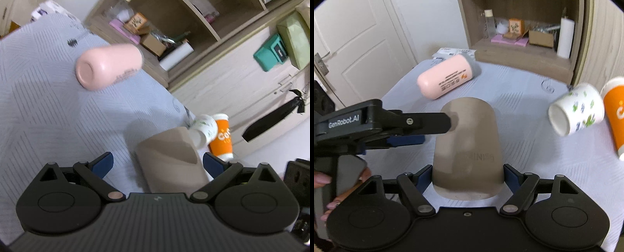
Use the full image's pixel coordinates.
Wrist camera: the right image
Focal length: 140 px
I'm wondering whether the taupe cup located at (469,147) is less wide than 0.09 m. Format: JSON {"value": true}
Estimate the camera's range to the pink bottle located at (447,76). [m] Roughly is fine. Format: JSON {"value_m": 0.25}
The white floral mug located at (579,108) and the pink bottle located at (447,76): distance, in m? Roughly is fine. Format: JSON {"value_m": 0.22}
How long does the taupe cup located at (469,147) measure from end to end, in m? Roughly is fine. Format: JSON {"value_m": 0.10}
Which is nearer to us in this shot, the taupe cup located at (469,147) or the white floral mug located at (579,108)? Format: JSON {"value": "taupe cup"}
